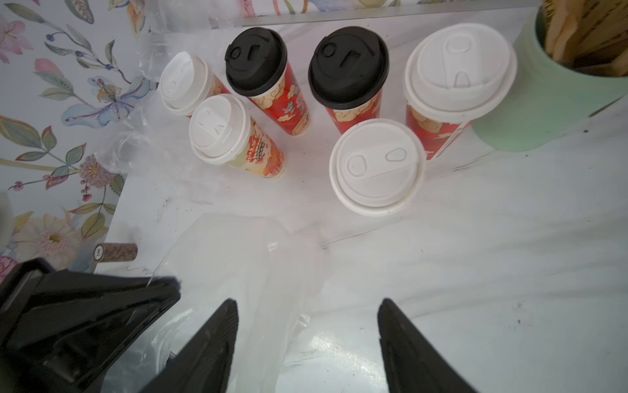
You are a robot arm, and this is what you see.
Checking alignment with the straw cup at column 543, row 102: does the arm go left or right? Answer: Right.
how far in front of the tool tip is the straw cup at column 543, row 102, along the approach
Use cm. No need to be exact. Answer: 18cm.
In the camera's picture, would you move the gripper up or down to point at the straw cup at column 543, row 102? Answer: Up.
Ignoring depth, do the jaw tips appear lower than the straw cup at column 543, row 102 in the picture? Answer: Yes.
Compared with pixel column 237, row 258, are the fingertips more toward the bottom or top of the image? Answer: Bottom.
